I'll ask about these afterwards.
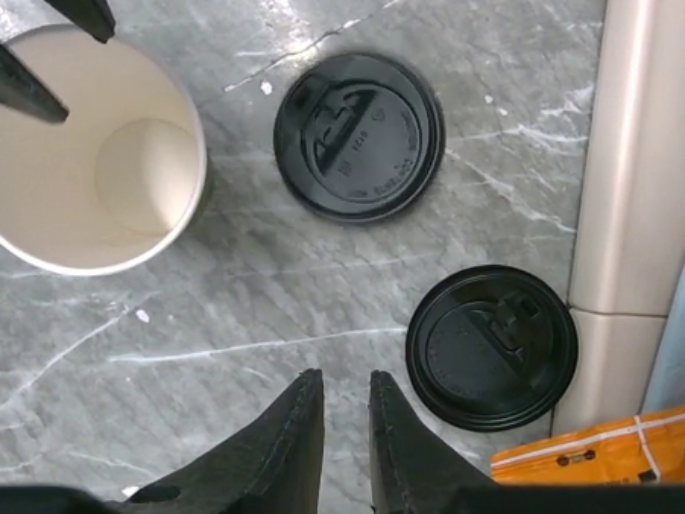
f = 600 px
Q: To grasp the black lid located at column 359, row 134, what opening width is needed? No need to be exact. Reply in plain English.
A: 86 mm wide.
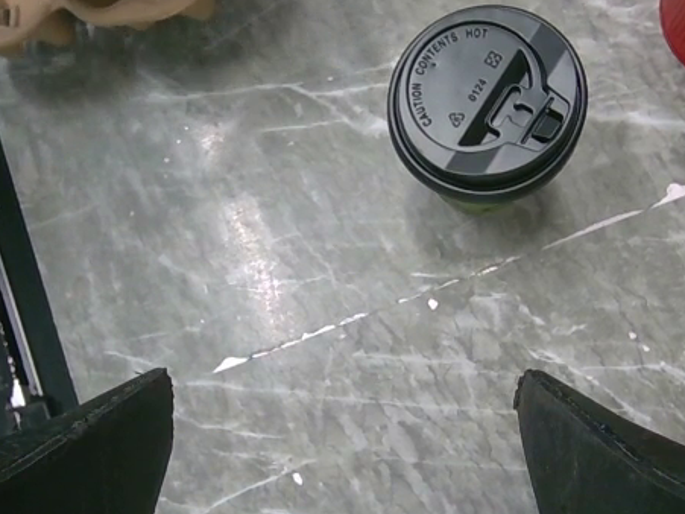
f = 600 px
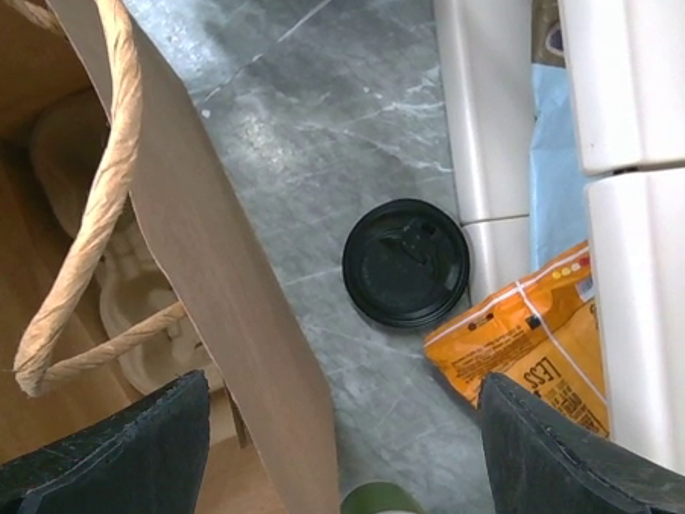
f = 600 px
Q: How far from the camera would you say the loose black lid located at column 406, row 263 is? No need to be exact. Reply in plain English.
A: 441 mm, roughly.
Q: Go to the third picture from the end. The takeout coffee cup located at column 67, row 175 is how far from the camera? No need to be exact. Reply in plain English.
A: I'd say 282 mm.
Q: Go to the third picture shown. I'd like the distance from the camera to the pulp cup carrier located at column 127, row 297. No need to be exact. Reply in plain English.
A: About 410 mm.
